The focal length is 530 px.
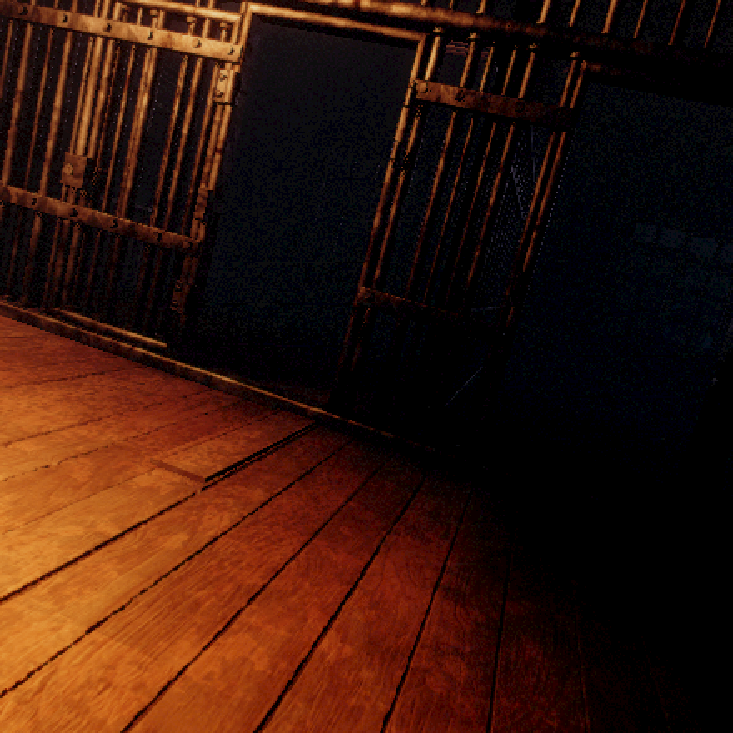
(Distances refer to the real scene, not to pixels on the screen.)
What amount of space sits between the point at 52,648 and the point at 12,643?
0.28ft

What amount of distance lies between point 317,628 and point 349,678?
0.19 metres

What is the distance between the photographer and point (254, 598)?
5.36 feet

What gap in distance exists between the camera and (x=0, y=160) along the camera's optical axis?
4.58 m

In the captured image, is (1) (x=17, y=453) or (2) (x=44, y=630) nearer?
(2) (x=44, y=630)

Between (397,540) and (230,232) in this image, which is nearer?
(397,540)

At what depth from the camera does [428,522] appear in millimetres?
2355

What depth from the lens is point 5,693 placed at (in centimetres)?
120

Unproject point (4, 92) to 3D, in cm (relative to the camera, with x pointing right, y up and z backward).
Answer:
(-248, 191, -383)

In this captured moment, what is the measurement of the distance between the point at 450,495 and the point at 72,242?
119 inches

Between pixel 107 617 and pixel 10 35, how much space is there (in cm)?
409

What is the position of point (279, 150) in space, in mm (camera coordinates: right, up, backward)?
(-1190, 3025, -7414)

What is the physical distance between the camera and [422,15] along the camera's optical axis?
2781mm

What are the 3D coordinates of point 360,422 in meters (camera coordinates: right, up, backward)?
(-0.02, -0.32, -3.21)

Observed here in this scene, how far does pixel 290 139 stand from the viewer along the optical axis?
289 inches

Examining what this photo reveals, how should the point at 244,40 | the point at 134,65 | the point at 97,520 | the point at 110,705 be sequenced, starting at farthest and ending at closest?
the point at 134,65
the point at 244,40
the point at 97,520
the point at 110,705

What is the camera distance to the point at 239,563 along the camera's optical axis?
178cm

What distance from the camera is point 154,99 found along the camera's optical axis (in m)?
3.48

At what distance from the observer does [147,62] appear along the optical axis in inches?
136

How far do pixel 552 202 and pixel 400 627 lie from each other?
2.17 meters

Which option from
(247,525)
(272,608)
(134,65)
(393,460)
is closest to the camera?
(272,608)

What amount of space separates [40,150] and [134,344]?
2470 millimetres

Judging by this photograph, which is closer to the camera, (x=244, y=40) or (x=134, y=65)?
(x=244, y=40)
